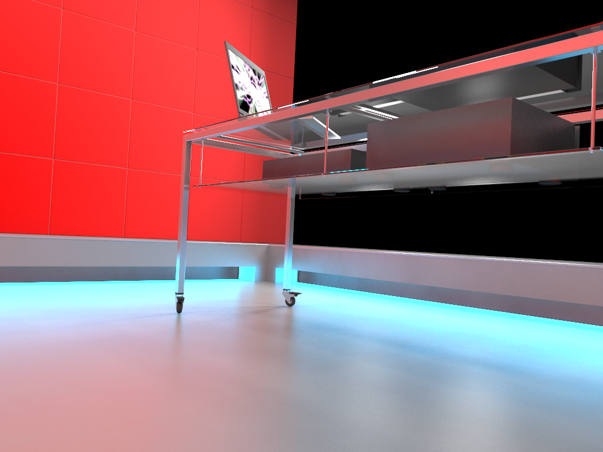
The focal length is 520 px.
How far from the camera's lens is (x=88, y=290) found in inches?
101

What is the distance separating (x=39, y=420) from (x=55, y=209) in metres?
2.93

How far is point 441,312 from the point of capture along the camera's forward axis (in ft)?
7.67

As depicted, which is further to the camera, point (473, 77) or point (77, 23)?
point (77, 23)

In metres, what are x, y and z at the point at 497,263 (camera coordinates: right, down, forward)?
(0.86, 0.17, 2.31)

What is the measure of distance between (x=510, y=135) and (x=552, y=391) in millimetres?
562

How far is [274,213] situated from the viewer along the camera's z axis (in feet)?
15.2

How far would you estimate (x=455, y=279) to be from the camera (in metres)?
2.46

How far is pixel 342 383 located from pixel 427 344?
0.56 metres

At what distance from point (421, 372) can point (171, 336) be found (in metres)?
0.72

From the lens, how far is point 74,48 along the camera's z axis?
3.51 m

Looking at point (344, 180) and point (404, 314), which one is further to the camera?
point (404, 314)

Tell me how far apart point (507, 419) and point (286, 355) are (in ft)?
1.90

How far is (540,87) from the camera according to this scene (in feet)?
4.05

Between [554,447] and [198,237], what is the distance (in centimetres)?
355

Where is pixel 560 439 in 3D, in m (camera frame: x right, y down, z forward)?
(0.41, 0.34, 0.83)

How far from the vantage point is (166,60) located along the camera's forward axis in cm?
394

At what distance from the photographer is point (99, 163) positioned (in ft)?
11.9

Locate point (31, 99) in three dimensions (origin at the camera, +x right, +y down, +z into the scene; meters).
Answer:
(-1.73, -0.81, 3.34)

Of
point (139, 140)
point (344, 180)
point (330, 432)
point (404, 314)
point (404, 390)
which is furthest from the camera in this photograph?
point (139, 140)

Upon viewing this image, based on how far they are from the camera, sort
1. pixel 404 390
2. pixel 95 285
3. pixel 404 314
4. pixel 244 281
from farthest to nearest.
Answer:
pixel 244 281, pixel 95 285, pixel 404 314, pixel 404 390

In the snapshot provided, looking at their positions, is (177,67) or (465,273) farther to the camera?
(177,67)

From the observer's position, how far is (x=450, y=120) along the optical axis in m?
1.28
